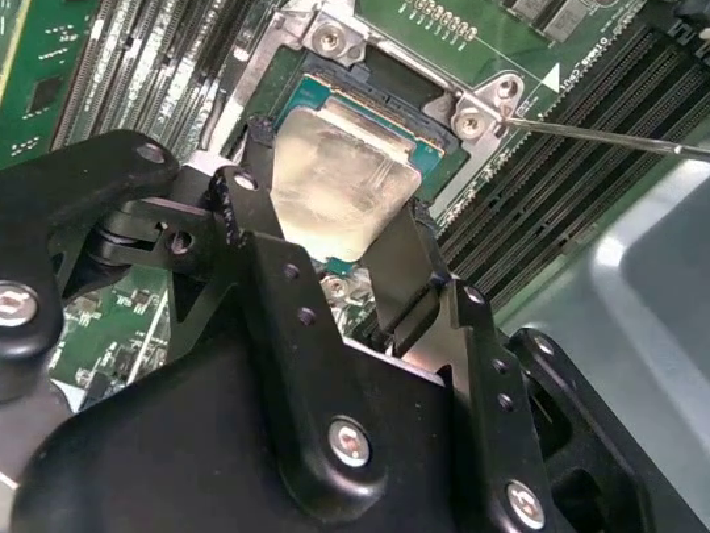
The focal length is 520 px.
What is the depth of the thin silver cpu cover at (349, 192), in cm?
15.1
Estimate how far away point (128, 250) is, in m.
0.100
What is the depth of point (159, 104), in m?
0.147
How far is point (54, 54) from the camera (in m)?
0.122
